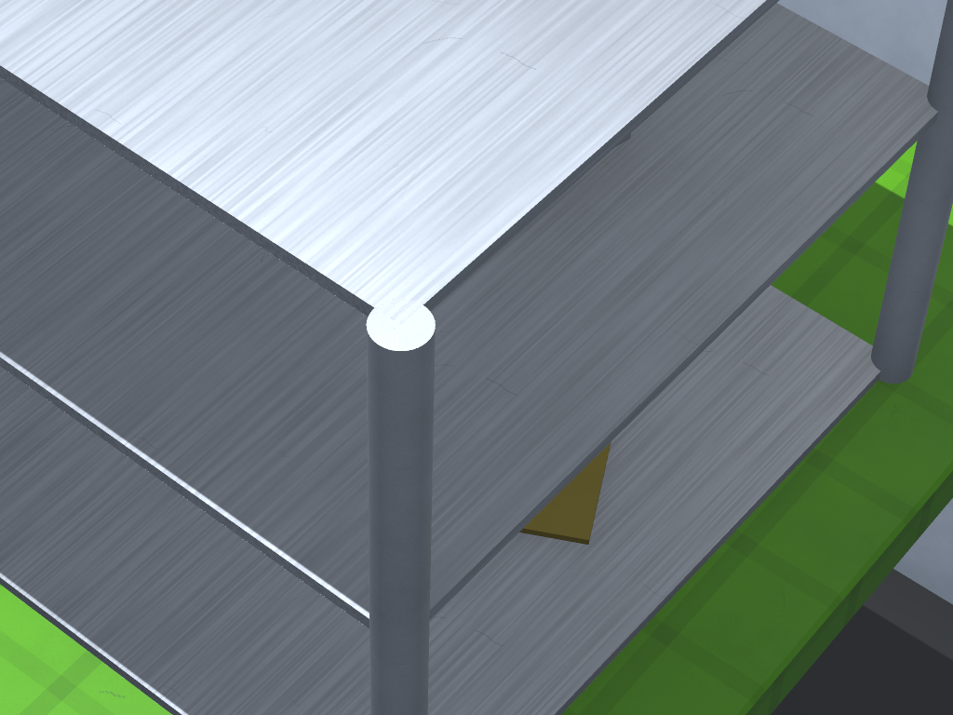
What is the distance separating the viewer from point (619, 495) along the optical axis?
3.314 ft

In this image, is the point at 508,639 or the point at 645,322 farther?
the point at 508,639

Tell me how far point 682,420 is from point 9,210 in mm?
284

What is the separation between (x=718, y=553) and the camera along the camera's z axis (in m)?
1.000

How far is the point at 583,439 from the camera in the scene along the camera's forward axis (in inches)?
33.19

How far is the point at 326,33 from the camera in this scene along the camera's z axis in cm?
75.1

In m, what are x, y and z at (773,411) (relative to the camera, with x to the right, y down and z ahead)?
(0.117, 0.021, 1.039)

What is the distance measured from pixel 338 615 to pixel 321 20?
0.289m

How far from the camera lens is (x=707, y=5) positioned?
30.01 inches

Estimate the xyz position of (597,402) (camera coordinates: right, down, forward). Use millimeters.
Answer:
(39, 15, 853)

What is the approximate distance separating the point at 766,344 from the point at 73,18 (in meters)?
0.396

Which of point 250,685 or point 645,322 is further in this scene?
point 250,685

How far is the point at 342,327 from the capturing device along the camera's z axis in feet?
2.857

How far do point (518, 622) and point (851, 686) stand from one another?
88.6 cm

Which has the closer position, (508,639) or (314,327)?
(314,327)

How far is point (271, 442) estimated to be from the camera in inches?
33.03

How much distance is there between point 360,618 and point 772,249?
20.3cm

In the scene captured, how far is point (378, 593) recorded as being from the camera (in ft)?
2.501

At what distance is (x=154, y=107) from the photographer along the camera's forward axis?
0.730 metres

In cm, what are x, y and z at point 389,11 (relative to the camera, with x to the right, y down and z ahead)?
(-2.5, -9.9, 75.7)

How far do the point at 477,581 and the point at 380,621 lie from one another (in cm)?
21.3
